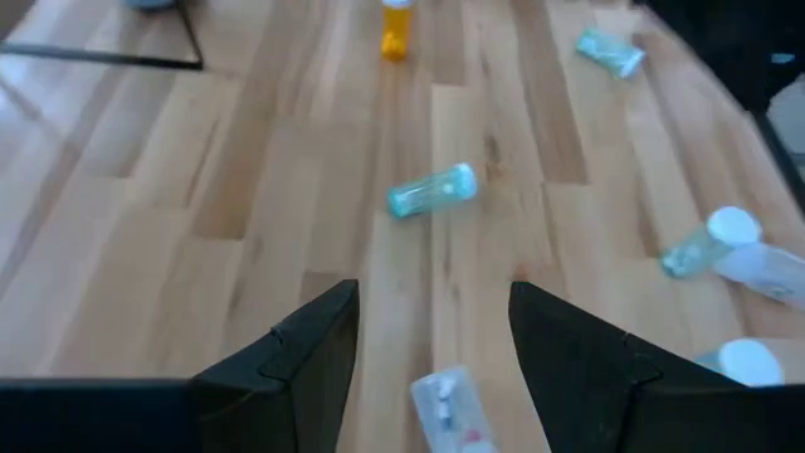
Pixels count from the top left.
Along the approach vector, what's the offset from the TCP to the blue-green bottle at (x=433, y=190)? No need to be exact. The approach-axis offset between the TCP and the blue-green bottle at (x=433, y=190) is 8 in.
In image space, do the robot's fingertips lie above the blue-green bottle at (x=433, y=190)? No.
